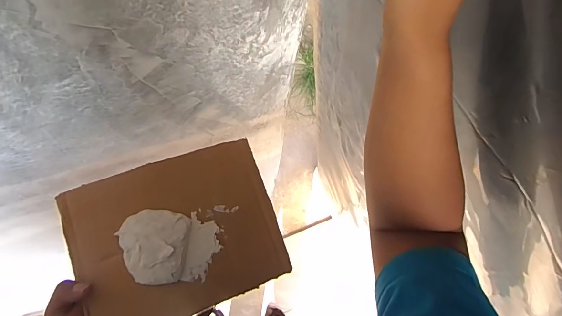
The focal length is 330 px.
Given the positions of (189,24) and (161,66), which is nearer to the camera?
(189,24)

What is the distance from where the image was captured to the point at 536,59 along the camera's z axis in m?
0.247

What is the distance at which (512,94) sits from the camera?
272mm

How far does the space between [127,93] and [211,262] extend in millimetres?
218

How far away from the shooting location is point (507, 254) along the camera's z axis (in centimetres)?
35.9

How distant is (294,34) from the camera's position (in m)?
0.365

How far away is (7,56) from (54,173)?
0.197 m

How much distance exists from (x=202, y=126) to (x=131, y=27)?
0.185 m

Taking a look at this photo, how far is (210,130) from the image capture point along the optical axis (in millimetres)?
469

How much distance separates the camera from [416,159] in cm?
30.0

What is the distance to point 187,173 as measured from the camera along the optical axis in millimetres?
429

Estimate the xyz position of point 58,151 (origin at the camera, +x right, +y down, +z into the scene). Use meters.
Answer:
(-0.261, -0.008, 0.385)

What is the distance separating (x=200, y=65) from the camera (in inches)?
13.82

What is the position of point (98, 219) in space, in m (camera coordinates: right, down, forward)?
(-0.220, 0.074, 0.396)

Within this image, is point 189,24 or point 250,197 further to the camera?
point 250,197

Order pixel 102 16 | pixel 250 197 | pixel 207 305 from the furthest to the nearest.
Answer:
pixel 250 197 → pixel 207 305 → pixel 102 16

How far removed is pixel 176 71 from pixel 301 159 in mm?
1487

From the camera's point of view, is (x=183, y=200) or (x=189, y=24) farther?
(x=183, y=200)

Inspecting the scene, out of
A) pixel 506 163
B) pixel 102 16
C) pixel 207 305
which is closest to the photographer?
pixel 102 16

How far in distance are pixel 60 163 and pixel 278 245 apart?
29.0 centimetres

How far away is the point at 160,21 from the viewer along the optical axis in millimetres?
288

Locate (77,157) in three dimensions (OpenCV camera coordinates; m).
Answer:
(-0.254, 0.000, 0.410)

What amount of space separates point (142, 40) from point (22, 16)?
0.283 feet
